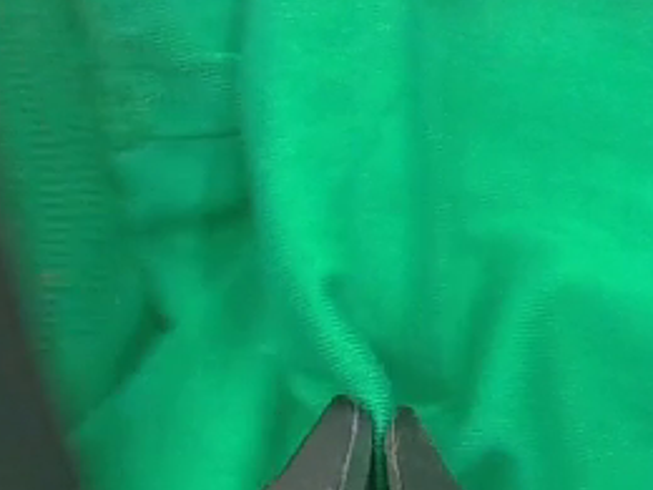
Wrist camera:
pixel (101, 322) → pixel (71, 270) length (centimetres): 1.1
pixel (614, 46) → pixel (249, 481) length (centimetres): 10.5
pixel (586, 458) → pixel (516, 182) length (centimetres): 5.3
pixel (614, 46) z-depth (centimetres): 18.2
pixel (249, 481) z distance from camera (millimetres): 182
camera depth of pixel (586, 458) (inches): 6.9
